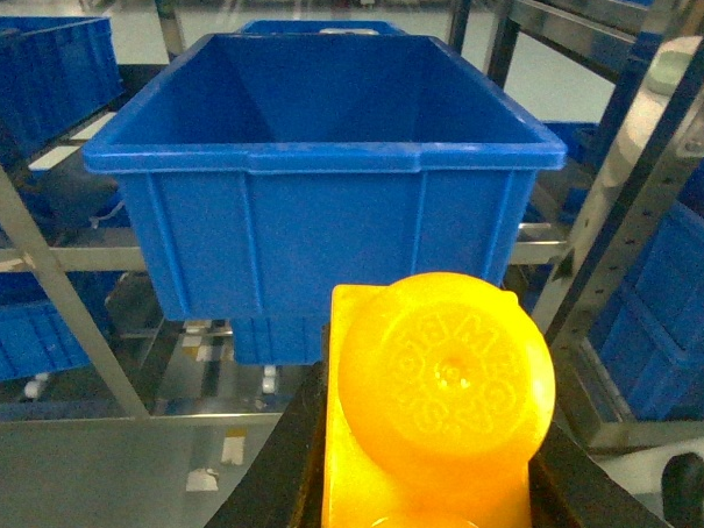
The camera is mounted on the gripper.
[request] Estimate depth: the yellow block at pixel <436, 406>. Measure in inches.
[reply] 2.5 inches
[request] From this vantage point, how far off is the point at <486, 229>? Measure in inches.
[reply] 15.5 inches
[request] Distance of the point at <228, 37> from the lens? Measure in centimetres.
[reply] 72.5 centimetres
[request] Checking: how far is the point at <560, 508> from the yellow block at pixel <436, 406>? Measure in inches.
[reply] 0.9 inches
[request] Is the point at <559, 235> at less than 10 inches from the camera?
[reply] no
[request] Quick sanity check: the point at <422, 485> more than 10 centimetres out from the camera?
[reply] no
